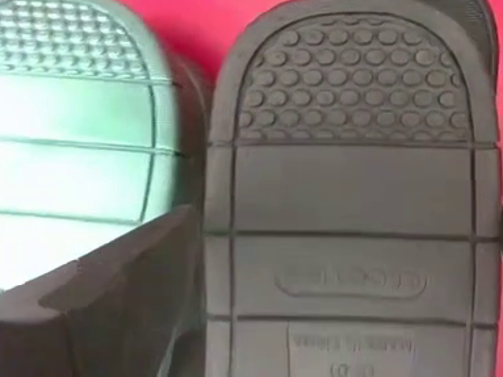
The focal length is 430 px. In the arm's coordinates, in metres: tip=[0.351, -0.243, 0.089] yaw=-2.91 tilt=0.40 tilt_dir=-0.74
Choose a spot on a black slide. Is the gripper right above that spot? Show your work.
Black slide: at (351, 143)
Going straight down, the gripper lands at: (357, 218)
Offset right in the picture ≈ -0.001 m
Offset up in the picture ≈ 0.020 m
Picture right, in the arm's axes = (cos(yaw), sin(yaw)) = (cos(-2.91), sin(-2.91)) = (-0.973, -0.230)
Picture up, in the arm's axes = (-sin(yaw), cos(yaw)) = (0.230, -0.973)
Move = offset right · picture right + offset up · picture up = -0.001 · (-0.973, -0.230) + 0.020 · (0.230, -0.973) = (0.006, -0.019) m
New position = tip + move = (0.351, -0.243) + (0.006, -0.019) = (0.357, -0.262) m
Distance to move = √(0.006² + (-0.019)²) = 0.01992 m
Lined up (within 0.02 m)? 0.01992 < 0.02, so yes
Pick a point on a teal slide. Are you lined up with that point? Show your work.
Teal slide: at (37, 132)
Going straight down, the gripper lands at: (357, 218)
Offset right in the picture ≈ -0.114 m
Offset up in the picture ≈ 0.023 m
Picture right, in the arm's axes = (cos(yaw), sin(yaw)) = (cos(-2.91), sin(-2.91)) = (-0.973, -0.230)
Picture up, in the arm's axes = (-sin(yaw), cos(yaw)) = (0.230, -0.973)
Move = offset right · picture right + offset up · picture up = -0.114 · (-0.973, -0.230) + 0.023 · (0.230, -0.973) = (0.116, 0.004) m
New position = tip + move = (0.351, -0.243) + (0.116, 0.004) = (0.467, -0.239) m
Distance to move = √(0.116² + 0.004²) = 0.116 m
Lined up (within 0.02 m)? 0.116 ≥ 0.02, so no
